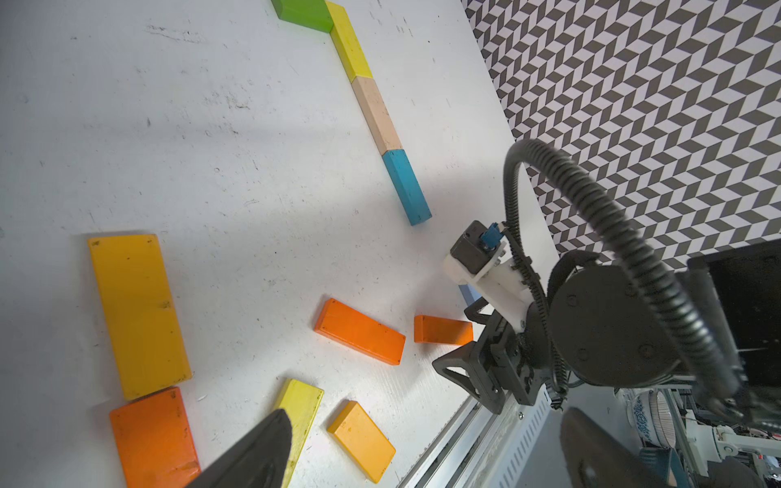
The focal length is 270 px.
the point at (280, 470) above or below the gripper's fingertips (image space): below
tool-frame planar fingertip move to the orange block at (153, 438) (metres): left 0.152; down 0.071
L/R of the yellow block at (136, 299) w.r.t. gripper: left
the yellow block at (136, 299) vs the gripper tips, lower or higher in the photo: higher
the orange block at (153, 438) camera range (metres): 0.159
